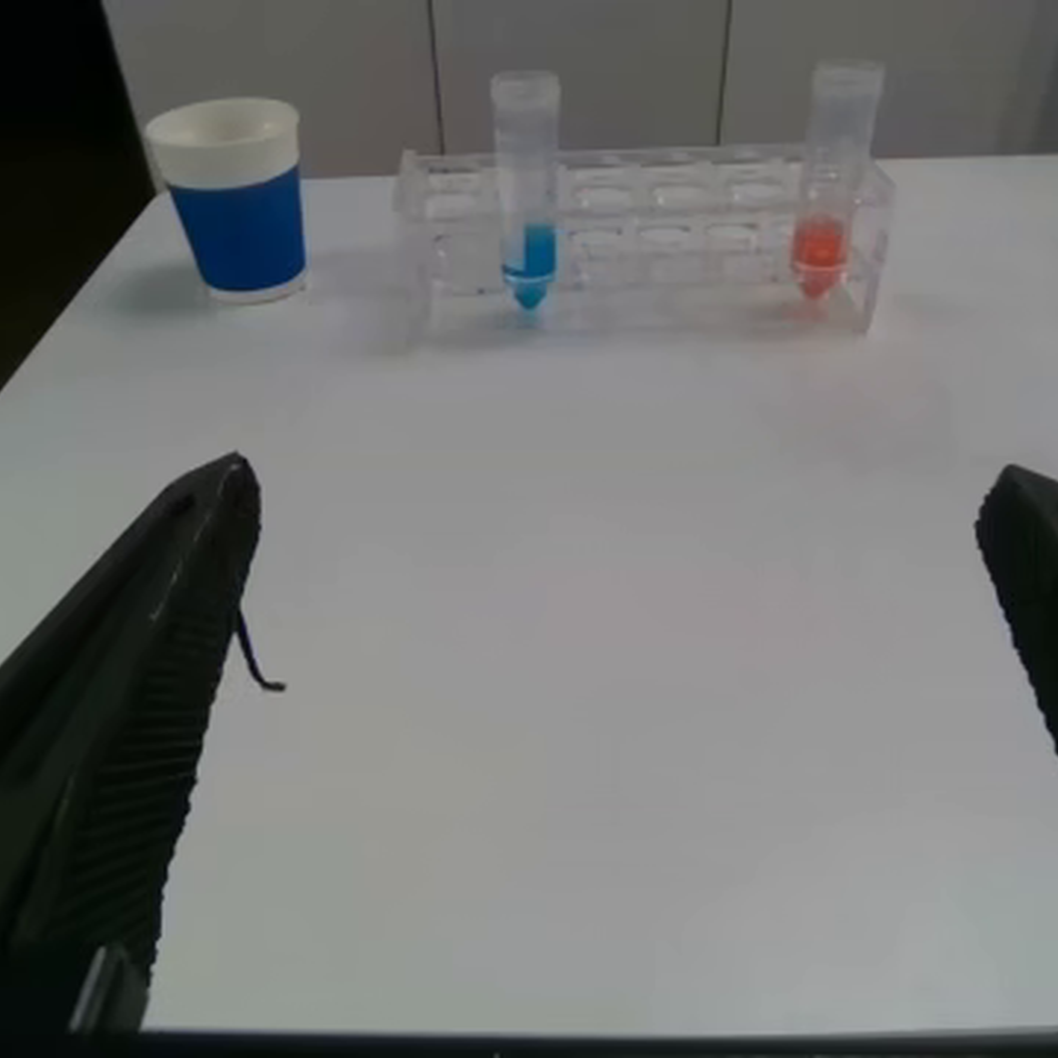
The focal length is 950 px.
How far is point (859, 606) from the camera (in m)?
0.34
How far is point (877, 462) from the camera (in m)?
0.40
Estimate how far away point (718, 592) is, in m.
0.34
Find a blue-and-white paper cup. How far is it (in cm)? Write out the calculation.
Position in the image: (230, 221)
Opposite edges: (220, 102), (230, 301)
Apparent span = sqrt((230 - 220)^2 + (301 - 102)^2) = 199 px
Real span: about 10.7 cm
Distance = focal length * real span / apparent span = 950 * 10.7 / 199 = 51.1 cm
